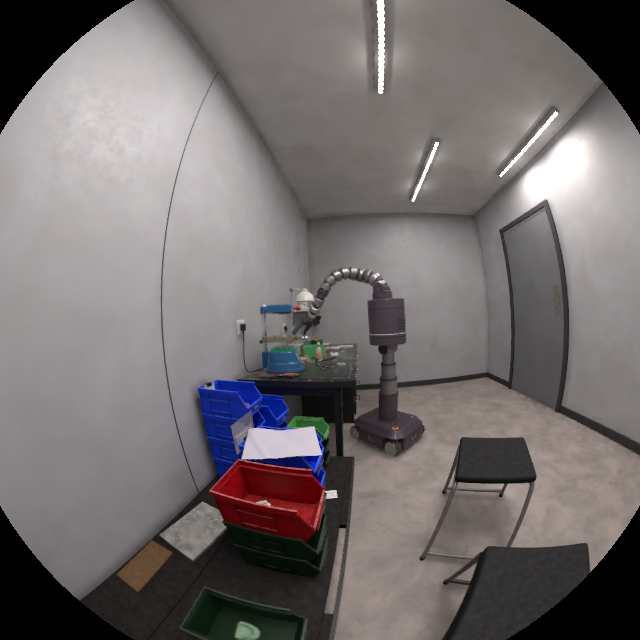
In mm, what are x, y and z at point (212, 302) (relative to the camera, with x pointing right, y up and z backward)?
(-502, 82, -957)

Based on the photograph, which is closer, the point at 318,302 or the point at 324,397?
the point at 318,302

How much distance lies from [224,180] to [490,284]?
346.4cm

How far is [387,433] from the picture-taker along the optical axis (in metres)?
1.449

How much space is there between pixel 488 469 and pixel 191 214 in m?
1.549

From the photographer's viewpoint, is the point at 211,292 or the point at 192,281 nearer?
the point at 192,281

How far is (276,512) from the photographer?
310 millimetres

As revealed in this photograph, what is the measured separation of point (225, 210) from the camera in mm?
1042

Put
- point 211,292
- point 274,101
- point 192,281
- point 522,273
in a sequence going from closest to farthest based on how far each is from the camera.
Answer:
1. point 192,281
2. point 211,292
3. point 274,101
4. point 522,273

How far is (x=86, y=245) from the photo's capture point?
32.9cm

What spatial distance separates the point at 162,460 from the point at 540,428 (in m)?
2.544

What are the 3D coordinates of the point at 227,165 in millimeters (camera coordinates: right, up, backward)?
(-539, 900, -1004)

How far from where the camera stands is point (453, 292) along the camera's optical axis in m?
2.851

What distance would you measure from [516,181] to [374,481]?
3287 mm

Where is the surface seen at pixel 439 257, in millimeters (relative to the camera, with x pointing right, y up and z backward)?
(1762, 922, -2879)

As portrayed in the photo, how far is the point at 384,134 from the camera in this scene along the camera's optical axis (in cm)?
139.6

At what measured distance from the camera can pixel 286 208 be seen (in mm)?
2175

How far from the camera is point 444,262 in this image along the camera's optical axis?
2.867 meters

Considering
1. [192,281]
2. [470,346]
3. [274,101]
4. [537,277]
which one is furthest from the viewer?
[470,346]

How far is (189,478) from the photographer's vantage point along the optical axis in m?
0.621

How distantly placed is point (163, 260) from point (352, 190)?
2427mm

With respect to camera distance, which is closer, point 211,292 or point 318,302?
point 211,292

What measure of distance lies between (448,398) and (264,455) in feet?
8.338
